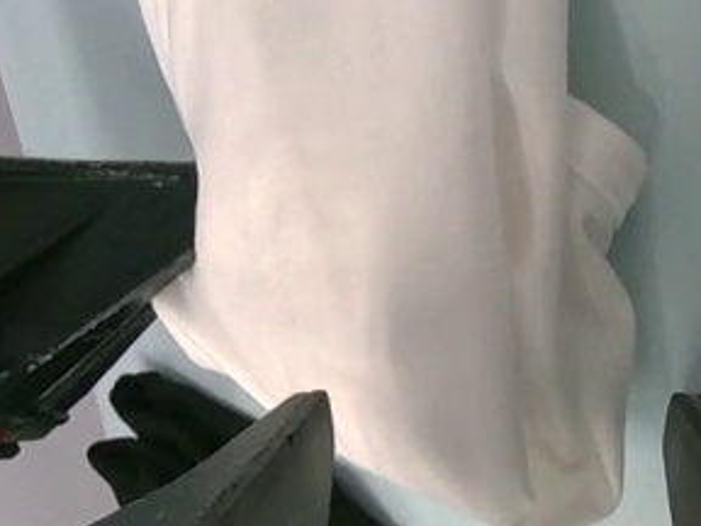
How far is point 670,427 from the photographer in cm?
14.4

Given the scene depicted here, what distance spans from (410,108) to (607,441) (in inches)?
2.48

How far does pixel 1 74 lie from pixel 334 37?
1.211 feet

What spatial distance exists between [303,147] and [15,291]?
109 mm

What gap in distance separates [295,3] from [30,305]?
0.12 metres

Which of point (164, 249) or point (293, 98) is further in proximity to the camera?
point (164, 249)

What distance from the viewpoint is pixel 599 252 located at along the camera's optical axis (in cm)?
14.8

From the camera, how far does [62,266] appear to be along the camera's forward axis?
25.2 cm

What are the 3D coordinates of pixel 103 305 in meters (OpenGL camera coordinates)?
(-0.063, -0.012, -0.252)

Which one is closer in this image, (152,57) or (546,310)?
(546,310)

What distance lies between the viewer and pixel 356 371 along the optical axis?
0.17 metres

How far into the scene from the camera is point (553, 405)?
147 millimetres

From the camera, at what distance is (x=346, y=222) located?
17.1cm

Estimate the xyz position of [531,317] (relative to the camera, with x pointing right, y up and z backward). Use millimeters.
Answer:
(28, -9, -145)

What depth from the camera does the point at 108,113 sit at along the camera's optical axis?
1.245ft

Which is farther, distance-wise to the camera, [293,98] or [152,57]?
[152,57]

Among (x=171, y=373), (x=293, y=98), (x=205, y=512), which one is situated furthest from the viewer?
(x=171, y=373)

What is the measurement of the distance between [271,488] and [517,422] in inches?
1.89

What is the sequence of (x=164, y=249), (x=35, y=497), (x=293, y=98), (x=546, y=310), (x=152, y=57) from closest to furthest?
(x=546, y=310) → (x=293, y=98) → (x=164, y=249) → (x=152, y=57) → (x=35, y=497)

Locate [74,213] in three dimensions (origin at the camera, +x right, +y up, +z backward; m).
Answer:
(-0.068, 0.011, -0.249)

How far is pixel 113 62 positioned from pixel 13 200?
0.13 m

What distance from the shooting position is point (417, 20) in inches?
5.93

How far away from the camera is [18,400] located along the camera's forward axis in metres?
0.25
